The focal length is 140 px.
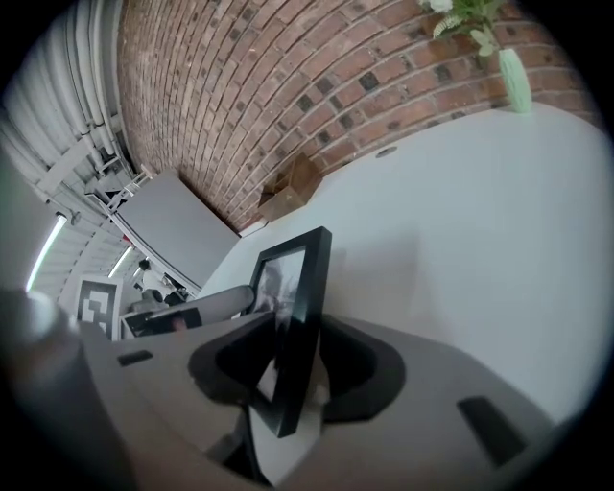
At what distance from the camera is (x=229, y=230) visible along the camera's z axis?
41.26 inches

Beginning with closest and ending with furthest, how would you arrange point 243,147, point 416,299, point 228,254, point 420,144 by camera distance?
point 416,299 → point 420,144 → point 243,147 → point 228,254

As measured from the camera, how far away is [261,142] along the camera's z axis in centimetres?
47.5

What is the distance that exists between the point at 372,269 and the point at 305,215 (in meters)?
0.244

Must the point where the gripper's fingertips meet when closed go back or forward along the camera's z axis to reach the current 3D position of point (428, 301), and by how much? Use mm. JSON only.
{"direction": "back", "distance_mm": 26}

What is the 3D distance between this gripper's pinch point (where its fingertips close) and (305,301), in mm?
14

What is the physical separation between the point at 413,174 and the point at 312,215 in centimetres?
20.9

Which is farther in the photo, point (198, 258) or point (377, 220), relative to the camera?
point (198, 258)

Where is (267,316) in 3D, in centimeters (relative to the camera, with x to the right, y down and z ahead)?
(-2.6, 5.4, 10.0)

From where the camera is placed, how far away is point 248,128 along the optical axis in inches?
17.32

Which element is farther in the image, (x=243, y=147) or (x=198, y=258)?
(x=198, y=258)

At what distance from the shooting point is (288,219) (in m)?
0.413

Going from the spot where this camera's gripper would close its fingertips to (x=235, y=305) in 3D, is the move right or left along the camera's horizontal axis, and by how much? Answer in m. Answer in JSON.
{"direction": "left", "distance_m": 0.059}

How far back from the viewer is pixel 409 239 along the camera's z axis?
12.3 cm

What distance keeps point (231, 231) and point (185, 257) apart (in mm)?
384

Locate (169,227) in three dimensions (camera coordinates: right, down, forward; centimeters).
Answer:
(-88.5, -11.7, 76.5)

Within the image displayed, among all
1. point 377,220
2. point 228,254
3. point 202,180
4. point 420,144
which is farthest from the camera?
point 202,180

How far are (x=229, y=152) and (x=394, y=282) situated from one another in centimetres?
77.2

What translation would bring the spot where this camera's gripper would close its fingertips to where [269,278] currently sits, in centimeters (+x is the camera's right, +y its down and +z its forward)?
(-2.8, -1.8, 4.2)

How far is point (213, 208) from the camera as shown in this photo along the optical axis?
1.075 m

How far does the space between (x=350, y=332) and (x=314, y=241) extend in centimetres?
7.7

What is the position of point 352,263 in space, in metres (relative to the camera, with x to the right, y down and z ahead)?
(0.056, 0.020, 0.155)

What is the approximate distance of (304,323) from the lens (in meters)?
0.102

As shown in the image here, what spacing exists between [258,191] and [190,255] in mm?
657

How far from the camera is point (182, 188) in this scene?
830 mm

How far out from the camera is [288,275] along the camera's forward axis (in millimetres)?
133

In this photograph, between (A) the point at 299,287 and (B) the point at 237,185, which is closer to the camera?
(A) the point at 299,287
